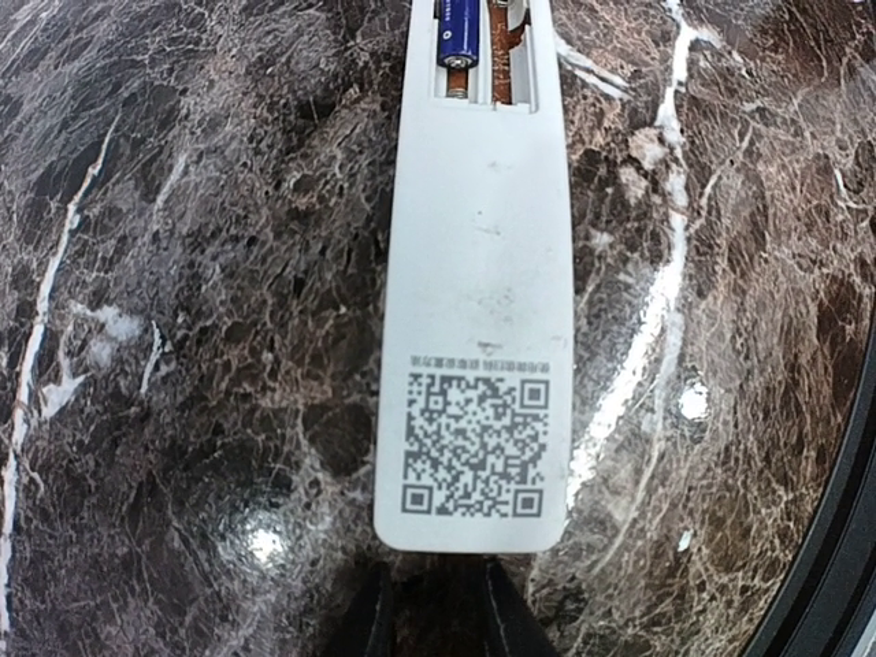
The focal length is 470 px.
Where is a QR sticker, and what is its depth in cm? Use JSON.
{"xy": [475, 431], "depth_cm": 8.0}
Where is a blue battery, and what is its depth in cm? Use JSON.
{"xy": [455, 44], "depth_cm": 9.5}
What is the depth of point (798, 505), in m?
0.10
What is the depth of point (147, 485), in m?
0.10
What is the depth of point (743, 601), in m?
0.09
